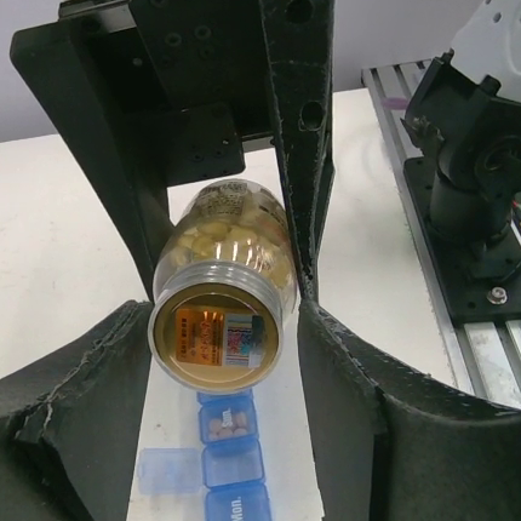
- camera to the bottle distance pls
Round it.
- 0.13 m
